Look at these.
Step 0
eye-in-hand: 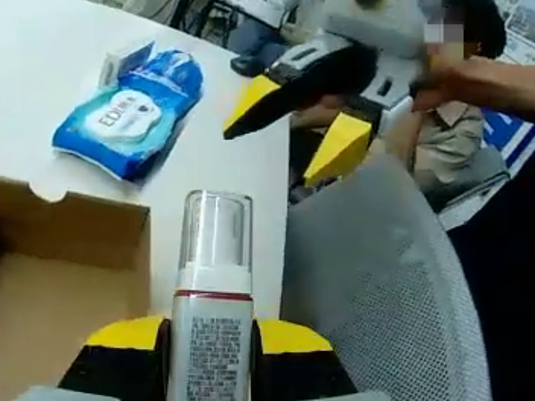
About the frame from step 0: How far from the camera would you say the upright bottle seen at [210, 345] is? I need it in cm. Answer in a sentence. Seen from the camera, the upright bottle seen at [210, 345] lies at a depth of 9.7 centimeters.
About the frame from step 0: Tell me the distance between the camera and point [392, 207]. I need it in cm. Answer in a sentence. Relative to the camera, point [392, 207] sits at a depth of 34.7 centimeters.
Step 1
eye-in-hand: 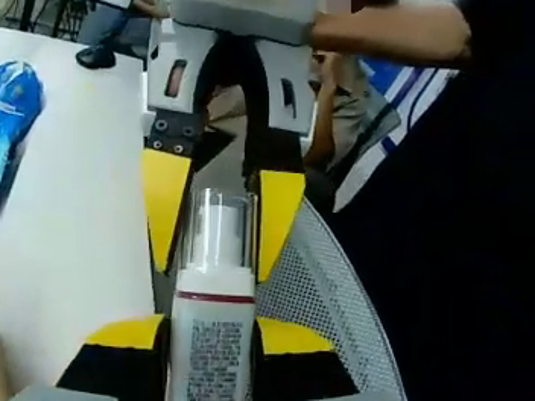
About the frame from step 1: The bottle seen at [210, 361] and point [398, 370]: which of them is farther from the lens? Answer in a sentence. For the bottle seen at [210, 361] versus point [398, 370], the deeper object is point [398, 370].
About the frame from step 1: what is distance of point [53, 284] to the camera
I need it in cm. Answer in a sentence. The scene depth at point [53, 284] is 24.9 centimeters.
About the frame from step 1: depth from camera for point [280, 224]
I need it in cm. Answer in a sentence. From where the picture was taken, point [280, 224] is about 12.9 centimeters away.
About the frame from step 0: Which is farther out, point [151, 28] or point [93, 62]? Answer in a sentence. Between point [151, 28] and point [93, 62], the greater distance from the camera belongs to point [151, 28].
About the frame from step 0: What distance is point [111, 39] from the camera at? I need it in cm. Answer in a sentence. The z-distance from the camera to point [111, 39] is 54.1 centimeters.
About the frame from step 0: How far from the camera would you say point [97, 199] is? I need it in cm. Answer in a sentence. Point [97, 199] has a depth from the camera of 19.5 centimeters.
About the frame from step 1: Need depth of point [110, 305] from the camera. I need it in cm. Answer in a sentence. The image puts point [110, 305] at a depth of 27.3 centimeters.
